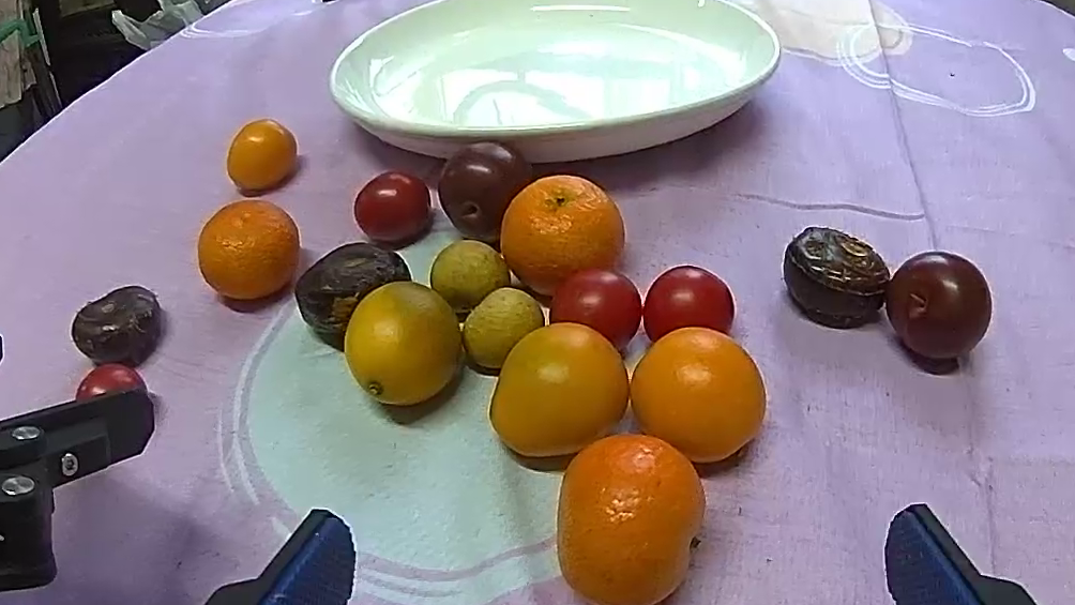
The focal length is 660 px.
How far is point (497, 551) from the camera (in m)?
0.171
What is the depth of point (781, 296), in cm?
24.7
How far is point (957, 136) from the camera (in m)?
0.339
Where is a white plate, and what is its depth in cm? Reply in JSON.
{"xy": [562, 70], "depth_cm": 37.7}
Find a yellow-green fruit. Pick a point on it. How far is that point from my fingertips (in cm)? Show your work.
Where the fingertips would meet: pixel (628, 509), depth ≈ 12.9 cm
Yellow-green fruit: pixel (402, 335), depth ≈ 19.0 cm
Forward = object depth - fingertip depth = 19.0 - 12.9 = 6.1 cm
Right of the fingertips ≈ -6.7 cm
Down from the fingertips ≈ -3.4 cm
Straight-line distance = sqrt(forward^2 + right^2 + down^2) = sqrt(6.1^2 + (-6.7)^2 + (-3.4)^2) = 9.7 cm
